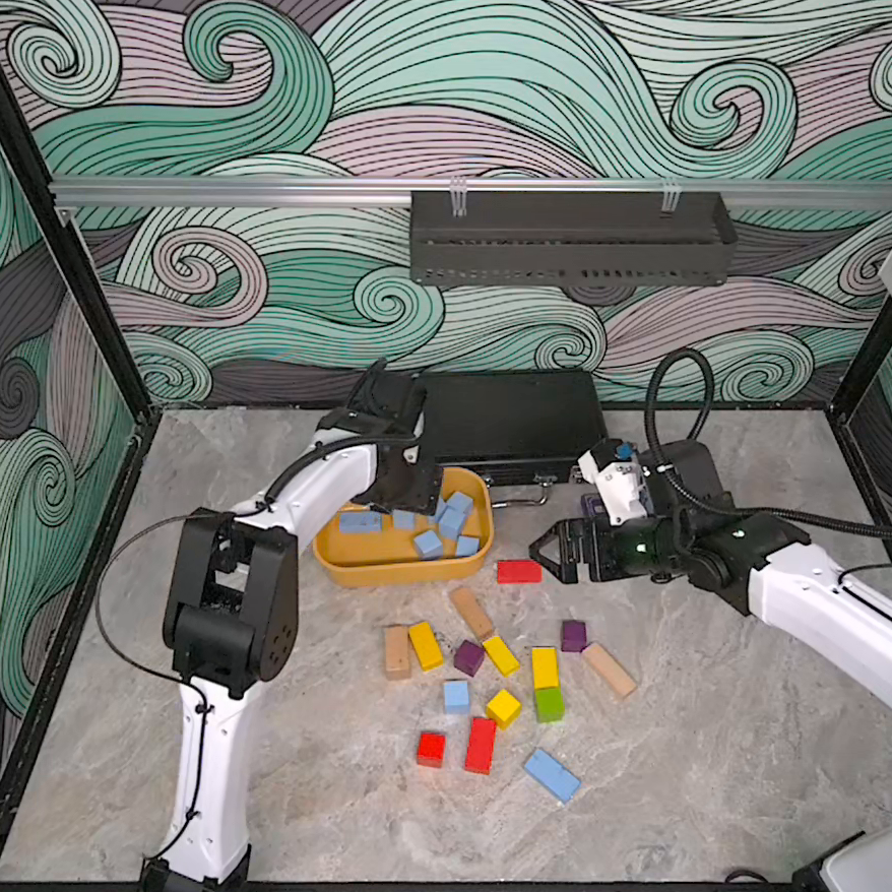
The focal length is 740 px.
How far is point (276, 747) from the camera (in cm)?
87.6
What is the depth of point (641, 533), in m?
0.730
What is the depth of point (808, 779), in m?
0.851
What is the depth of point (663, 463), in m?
0.657
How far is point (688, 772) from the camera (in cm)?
85.7
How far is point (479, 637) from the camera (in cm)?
96.2
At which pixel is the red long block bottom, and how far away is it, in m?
(481, 730), 0.886 m
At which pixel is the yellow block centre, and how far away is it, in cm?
(498, 653), 94.2 cm
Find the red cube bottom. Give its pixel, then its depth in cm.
(431, 749), 86.7 cm
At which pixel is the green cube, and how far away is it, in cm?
(551, 706), 90.8 cm
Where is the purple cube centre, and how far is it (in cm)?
(469, 656), 93.1 cm
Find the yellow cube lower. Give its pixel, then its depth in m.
(504, 707), 0.884 m
